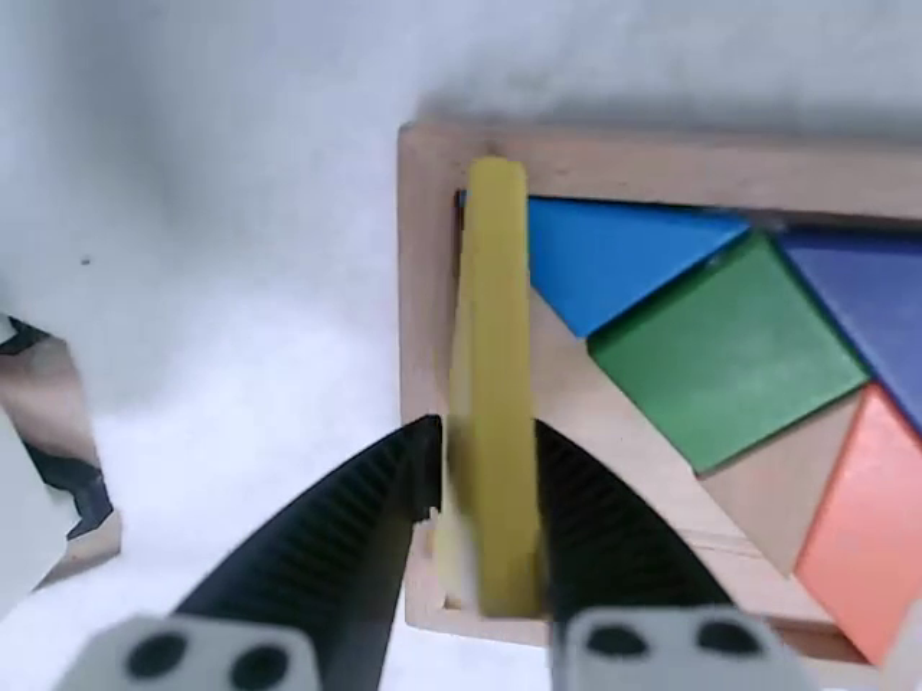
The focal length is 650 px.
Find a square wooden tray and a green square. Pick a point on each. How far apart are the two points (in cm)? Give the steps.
Square wooden tray: at (770, 179), depth ~ 10.8 cm
Green square: at (728, 356), depth ~ 12.1 cm
Difference across the image ~ 3.0 cm
Depth difference = 12.1 - 10.8 = 1.3 cm
Total distance = sqrt(difference across the image**2 + depth difference**2) = sqrt(3.0**2 + 1.3**2) = 3.3 cm
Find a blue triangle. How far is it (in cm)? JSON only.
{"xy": [602, 255], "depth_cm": 11.7}
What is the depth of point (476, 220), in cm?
10.4
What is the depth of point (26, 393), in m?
0.16
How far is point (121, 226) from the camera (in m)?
0.13
